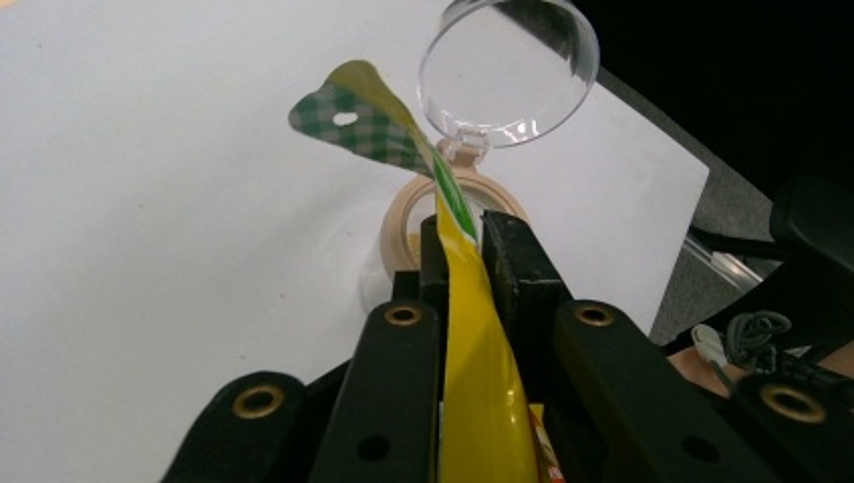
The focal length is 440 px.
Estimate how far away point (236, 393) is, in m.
0.061
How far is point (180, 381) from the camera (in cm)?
23.8
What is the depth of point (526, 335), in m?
0.083
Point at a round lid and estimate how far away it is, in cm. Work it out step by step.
Position in the image: (538, 85)
Edges: (419, 73), (595, 73)
Apparent size = 595 - 419 = 176 px
True size ~ 7.8 cm
Distance from the camera = focal length * true size / apparent size = 440 * 7.8 / 176 = 19.5 cm
